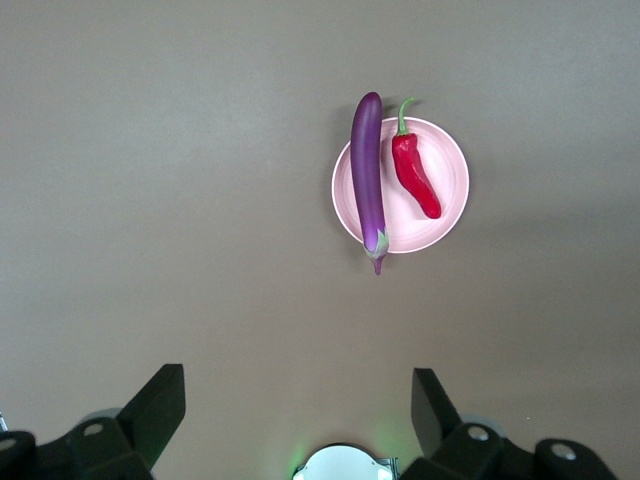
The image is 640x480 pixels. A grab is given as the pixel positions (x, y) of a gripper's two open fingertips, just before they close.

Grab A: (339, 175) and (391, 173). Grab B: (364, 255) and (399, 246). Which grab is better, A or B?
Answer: A

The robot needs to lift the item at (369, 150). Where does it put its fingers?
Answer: [[346, 192], [387, 189]]

